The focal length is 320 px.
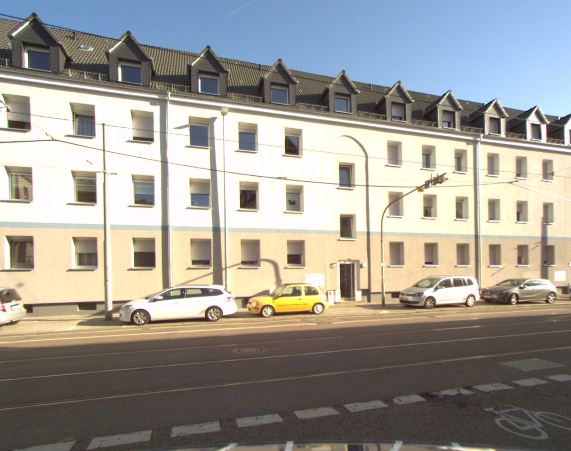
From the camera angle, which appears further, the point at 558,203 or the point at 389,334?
the point at 558,203

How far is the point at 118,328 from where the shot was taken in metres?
12.0

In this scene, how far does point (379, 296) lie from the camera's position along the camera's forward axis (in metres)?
18.8

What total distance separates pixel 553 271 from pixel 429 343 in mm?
22230

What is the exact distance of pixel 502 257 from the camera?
21722 millimetres

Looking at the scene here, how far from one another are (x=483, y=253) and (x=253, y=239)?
15532 millimetres

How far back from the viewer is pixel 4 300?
38.5 feet

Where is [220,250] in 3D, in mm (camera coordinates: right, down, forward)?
(-3346, 1343, 16637)

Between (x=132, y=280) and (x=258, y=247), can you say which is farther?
(x=258, y=247)

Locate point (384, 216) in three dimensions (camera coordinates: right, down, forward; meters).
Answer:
(5.99, -0.42, 19.64)

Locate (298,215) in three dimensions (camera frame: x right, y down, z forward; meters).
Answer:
(0.71, -0.46, 18.11)

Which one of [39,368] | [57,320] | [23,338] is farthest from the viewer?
[57,320]

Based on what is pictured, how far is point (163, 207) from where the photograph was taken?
53.2 ft

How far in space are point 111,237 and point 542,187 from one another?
28.0 metres

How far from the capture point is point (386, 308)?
51.3ft

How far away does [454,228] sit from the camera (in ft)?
68.8

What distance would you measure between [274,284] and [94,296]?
8581 mm

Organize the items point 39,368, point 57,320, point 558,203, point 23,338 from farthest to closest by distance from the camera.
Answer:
point 558,203, point 57,320, point 23,338, point 39,368

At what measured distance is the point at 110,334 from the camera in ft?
35.4

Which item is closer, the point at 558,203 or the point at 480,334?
the point at 480,334

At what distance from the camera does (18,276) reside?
1412 centimetres

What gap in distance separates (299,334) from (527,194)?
22.1 meters

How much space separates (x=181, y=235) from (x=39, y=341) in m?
7.65
